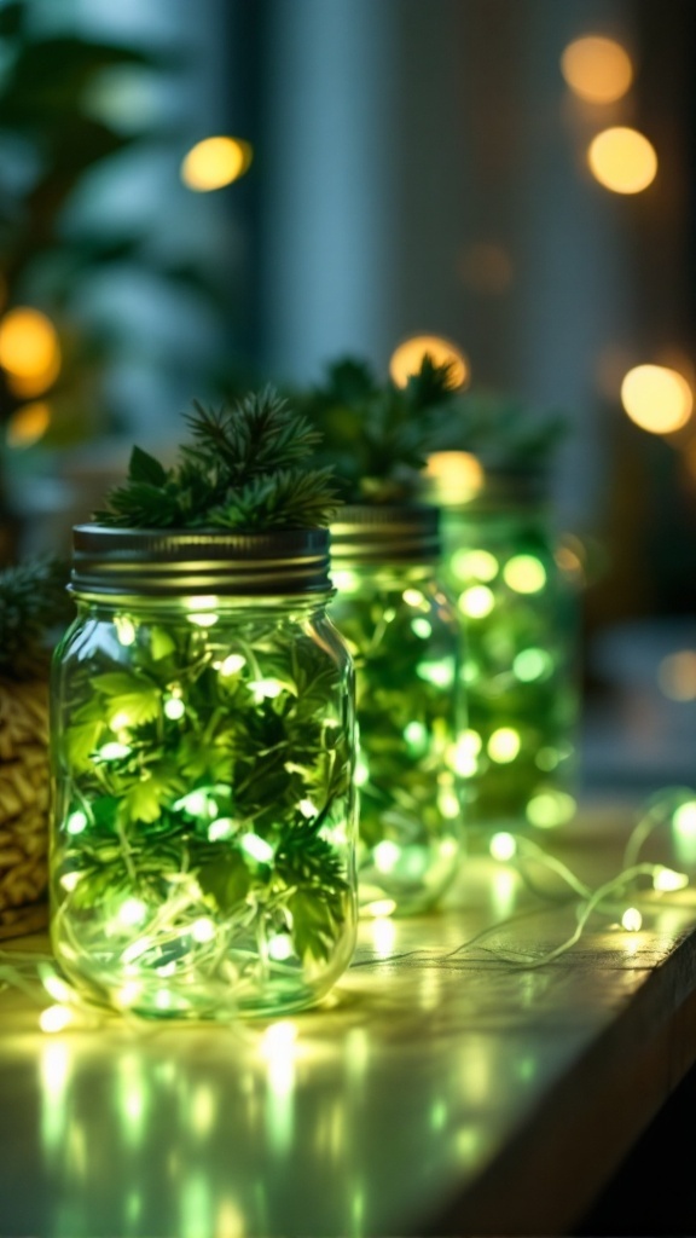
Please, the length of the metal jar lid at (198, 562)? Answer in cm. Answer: 7.0 cm.
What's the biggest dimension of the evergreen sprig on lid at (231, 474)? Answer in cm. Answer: 6.9 cm.
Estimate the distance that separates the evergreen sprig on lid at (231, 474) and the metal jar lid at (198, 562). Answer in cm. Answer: 4.2 cm.
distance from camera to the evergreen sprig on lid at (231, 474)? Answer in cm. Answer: 76.5 cm.
